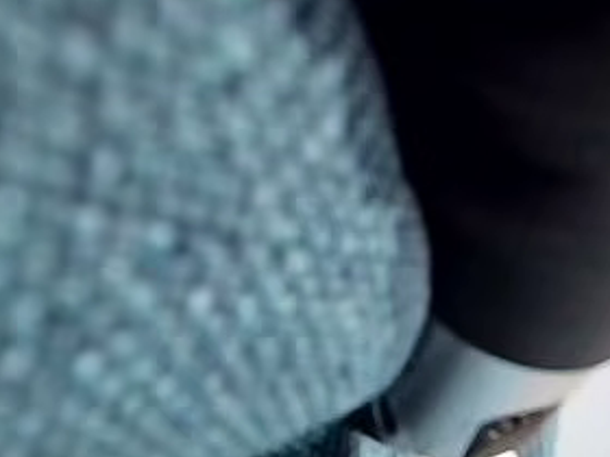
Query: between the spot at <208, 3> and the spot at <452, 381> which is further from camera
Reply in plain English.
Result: the spot at <452, 381>
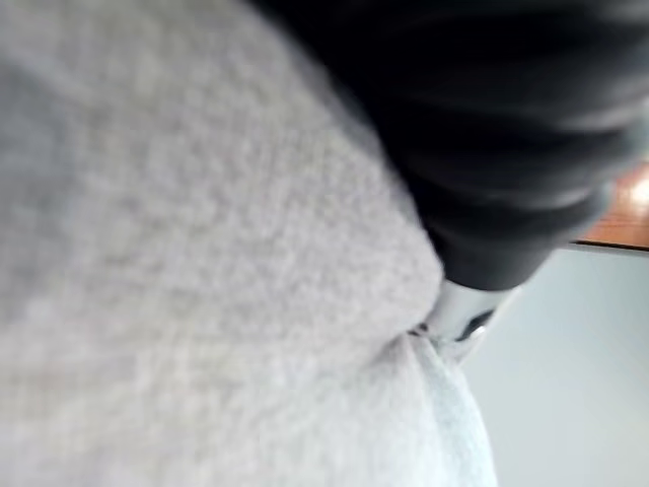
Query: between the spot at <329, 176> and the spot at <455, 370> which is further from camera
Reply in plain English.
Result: the spot at <455, 370>
